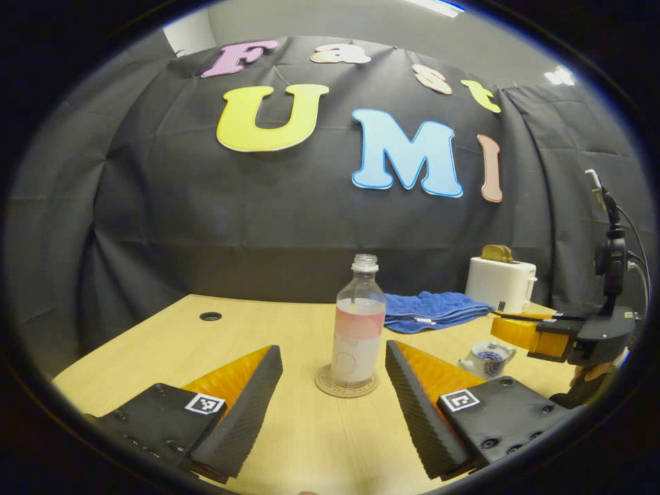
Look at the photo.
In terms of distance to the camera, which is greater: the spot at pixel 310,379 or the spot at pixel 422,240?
The spot at pixel 422,240.

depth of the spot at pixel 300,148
0.538m.

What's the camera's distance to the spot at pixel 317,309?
0.543m.

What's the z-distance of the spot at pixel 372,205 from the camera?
0.563m.

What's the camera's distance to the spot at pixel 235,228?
0.544m.

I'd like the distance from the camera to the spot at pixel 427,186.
0.568m.

